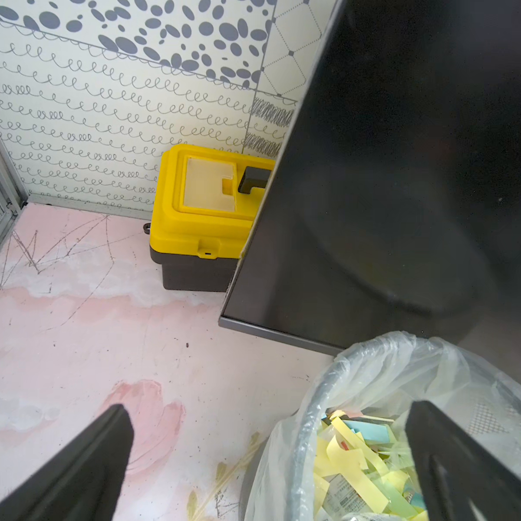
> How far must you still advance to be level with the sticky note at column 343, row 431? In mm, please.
156 millimetres
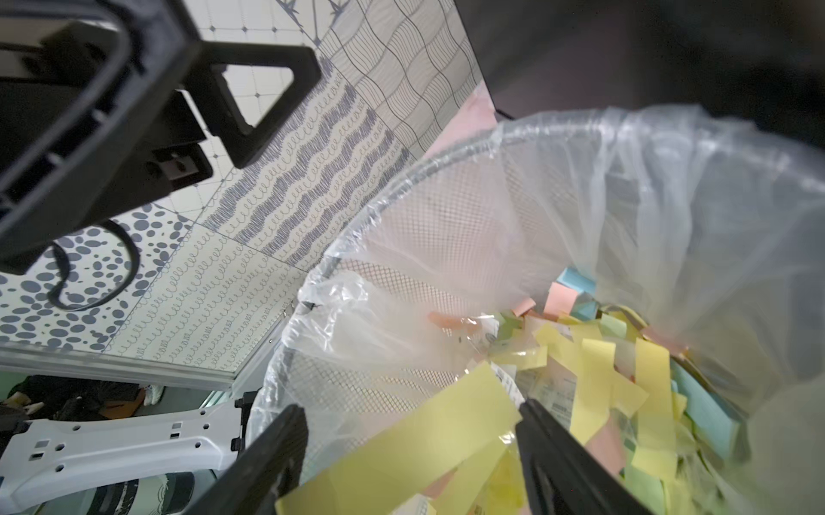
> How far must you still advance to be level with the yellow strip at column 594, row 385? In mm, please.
72 millimetres
